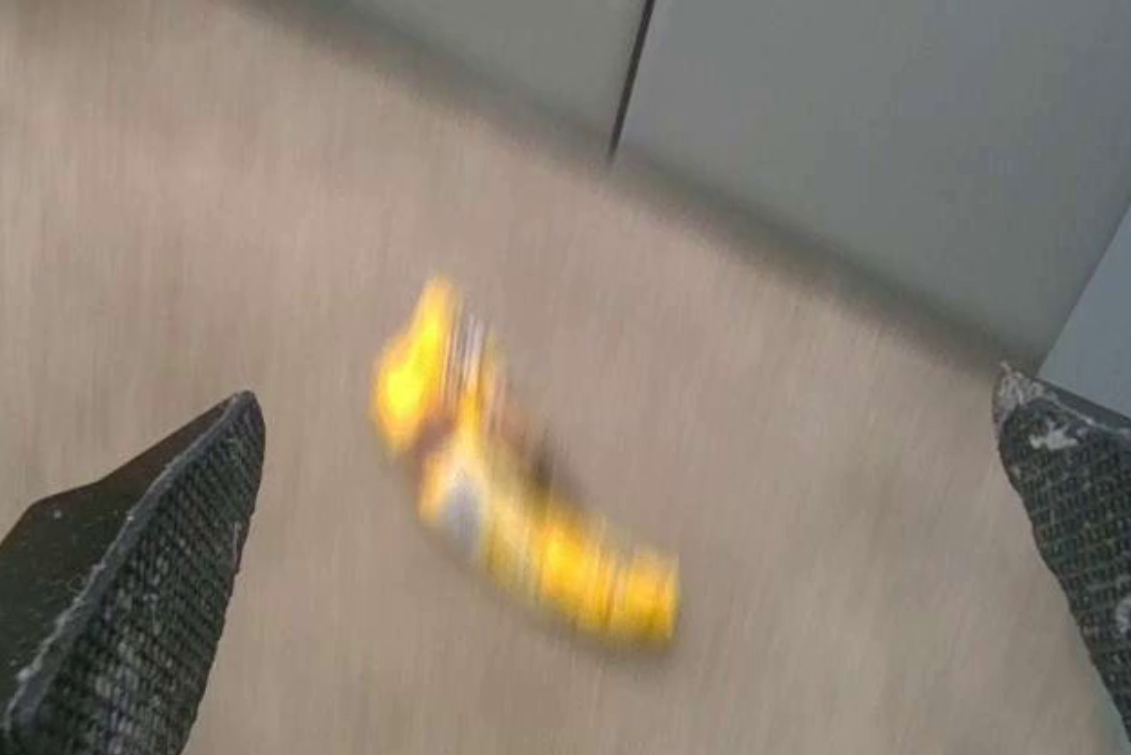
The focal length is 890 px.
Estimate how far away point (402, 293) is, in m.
0.586
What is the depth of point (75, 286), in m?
0.503
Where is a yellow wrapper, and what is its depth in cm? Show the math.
Location: (517, 506)
Opposite edges: (389, 344), (634, 648)
Apparent size = √((634 - 389)² + (648 - 344)²) = 390 px
Physical size ≈ 20.7 cm
Depth = focal length · physical size / apparent size = 890 · 20.7 / 390 = 47.2 cm
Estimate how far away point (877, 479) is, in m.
0.618
